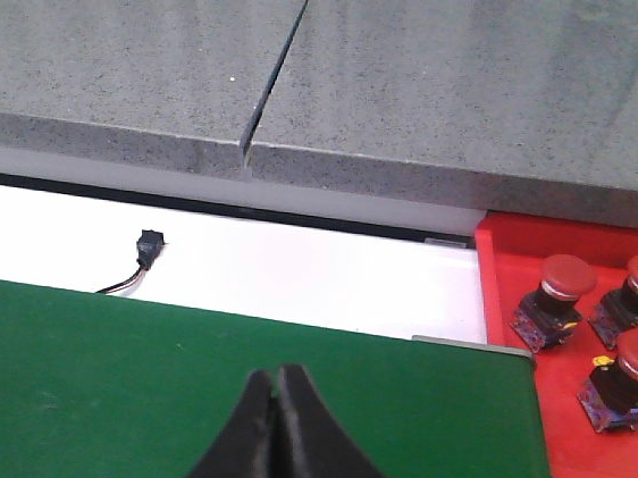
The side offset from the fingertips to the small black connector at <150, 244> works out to 11.6cm left.
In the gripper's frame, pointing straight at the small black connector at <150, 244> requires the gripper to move down.
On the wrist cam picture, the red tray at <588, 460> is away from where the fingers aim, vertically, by 19.2cm down.
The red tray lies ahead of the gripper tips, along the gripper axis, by 21.5cm.
